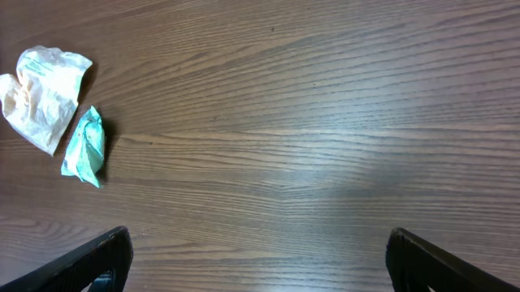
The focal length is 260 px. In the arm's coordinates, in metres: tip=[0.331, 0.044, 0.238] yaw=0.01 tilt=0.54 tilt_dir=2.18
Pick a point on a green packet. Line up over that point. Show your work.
Green packet: pixel (84, 159)
Where the gripper would land: (322, 175)
Gap right in the image: about -0.367 m
Gap up in the image: about 0.015 m
Image right, in the arm's axes = (cos(yaw), sin(yaw)) = (cos(0.01), sin(0.01)) = (1.000, 0.010)
Image up, in the arm's axes = (-sin(yaw), cos(yaw)) = (-0.010, 1.000)
Move = gap right * image right + gap up * image up = -0.367 * (1.000, 0.010) + 0.015 * (-0.010, 1.000) = (-0.367, 0.011) m
New position = tip + move = (0.331, 0.044) + (-0.367, 0.011) = (-0.036, 0.055) m
Length of the move = sqrt((-0.367)^2 + 0.011^2) = 0.367 m
Lined up before the move (within 0.02 m)? 0.367 >= 0.02, so no
